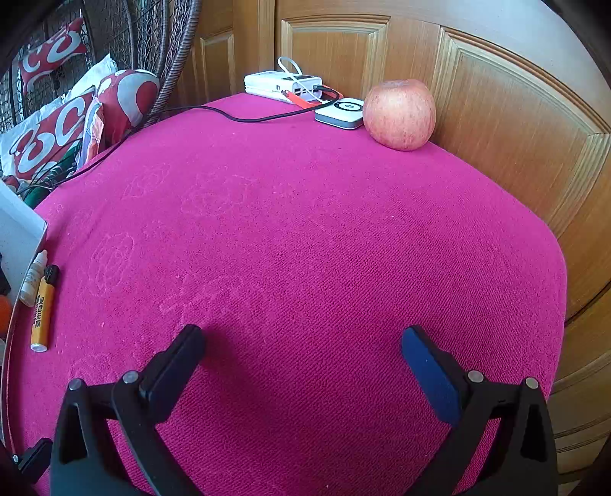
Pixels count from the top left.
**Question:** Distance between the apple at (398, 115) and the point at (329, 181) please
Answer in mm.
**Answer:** approx. 102 mm

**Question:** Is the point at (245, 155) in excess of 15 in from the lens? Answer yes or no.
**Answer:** no

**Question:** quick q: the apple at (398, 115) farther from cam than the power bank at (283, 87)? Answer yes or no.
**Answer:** no

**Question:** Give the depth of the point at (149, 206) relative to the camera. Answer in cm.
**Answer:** approx. 17.2 cm

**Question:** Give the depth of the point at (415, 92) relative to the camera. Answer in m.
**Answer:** approx. 0.167 m

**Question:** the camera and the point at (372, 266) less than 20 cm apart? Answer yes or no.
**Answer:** yes

